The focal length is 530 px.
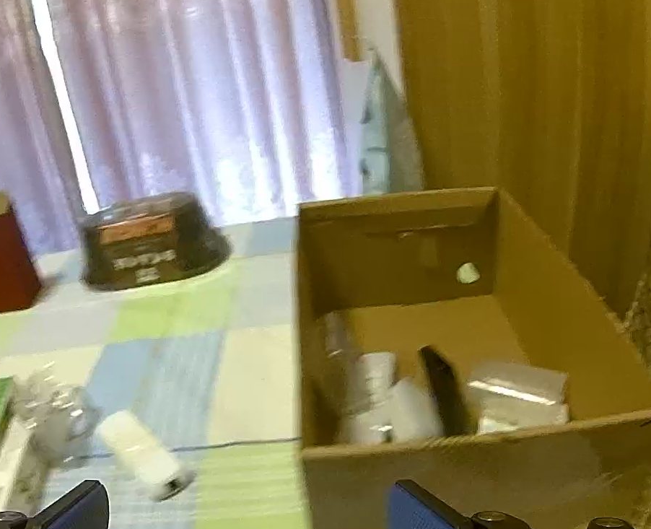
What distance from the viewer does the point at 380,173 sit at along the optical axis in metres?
0.628

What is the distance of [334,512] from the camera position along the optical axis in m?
0.265

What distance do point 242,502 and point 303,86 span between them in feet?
4.406

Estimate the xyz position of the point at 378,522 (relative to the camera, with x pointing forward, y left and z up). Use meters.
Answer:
(0.269, -0.032, -0.137)

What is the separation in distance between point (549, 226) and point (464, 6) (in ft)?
1.291

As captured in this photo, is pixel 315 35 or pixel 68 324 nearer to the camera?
pixel 68 324

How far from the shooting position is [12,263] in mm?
636

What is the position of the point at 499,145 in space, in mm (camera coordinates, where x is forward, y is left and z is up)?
(810, -274, 193)

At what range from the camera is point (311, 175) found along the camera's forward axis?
5.416 feet

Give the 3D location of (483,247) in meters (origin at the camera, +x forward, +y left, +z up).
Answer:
(0.562, -0.169, 0.022)

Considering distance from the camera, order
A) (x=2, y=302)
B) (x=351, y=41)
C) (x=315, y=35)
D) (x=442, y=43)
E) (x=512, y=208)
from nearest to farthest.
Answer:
(x=512, y=208), (x=2, y=302), (x=442, y=43), (x=351, y=41), (x=315, y=35)

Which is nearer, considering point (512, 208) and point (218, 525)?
point (218, 525)

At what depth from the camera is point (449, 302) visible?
584 mm

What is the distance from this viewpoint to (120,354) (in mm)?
551

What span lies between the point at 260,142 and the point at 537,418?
1.362 m

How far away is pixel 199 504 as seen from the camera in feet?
1.218

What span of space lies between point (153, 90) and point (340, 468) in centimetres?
150.4

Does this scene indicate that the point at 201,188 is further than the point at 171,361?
Yes

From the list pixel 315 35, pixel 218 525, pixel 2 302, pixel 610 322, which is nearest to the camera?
pixel 610 322

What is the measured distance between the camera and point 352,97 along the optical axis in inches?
51.83

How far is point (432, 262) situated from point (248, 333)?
0.209 meters

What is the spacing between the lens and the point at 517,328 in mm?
519

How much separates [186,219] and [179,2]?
40.63 inches
